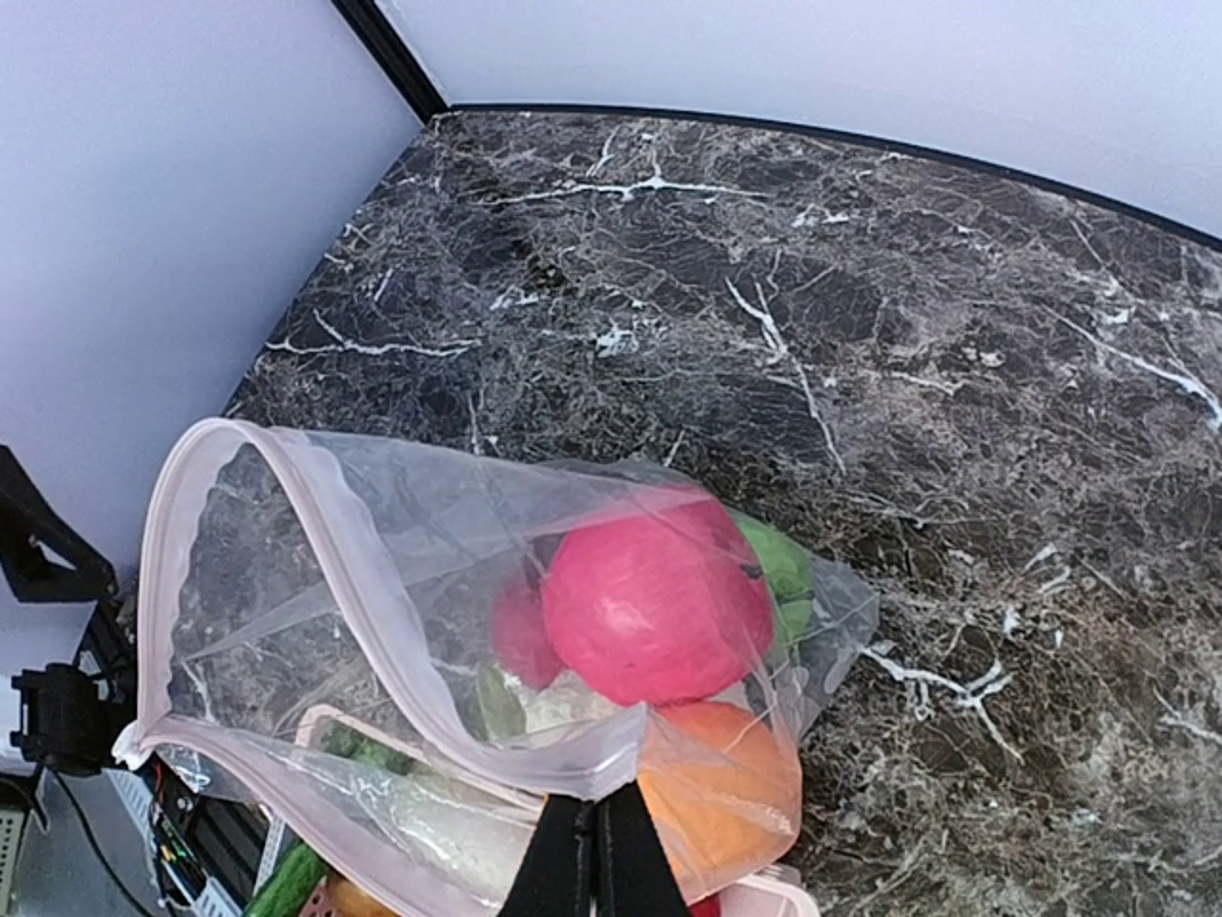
Tell me the width of the red ball seen at <655, 597> in the real world. Answer in inches. 2.8 inches
How far does the camera sit from the orange ball seen at <718, 778> (inches)? 6.7 inches
How far is the red ball seen at <655, 597> from where the picture was taken (inches)? 7.7 inches
